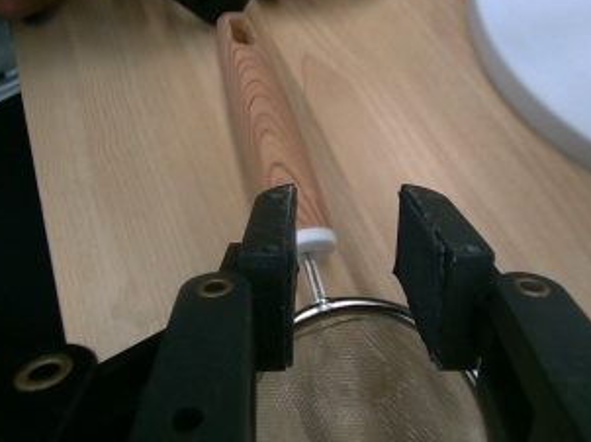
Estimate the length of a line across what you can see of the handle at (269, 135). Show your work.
Actual size ≈ 2.1 cm
Opposite edges: (240, 145), (295, 127)
Apparent size = √((295 − 240)² + (145 − 127)²) = 58 px
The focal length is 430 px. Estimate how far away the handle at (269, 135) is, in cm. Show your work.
Distance from the camera = focal length × actual size / apparent size = 430 × 2.1 / 58 = 15.6 cm
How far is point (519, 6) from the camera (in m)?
0.168
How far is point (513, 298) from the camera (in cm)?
6.7
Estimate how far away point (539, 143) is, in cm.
15.5
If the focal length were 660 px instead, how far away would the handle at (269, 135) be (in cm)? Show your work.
Distance from the camera = focal length × actual size / apparent size = 660 × 2.1 / 58 = 23.9 cm
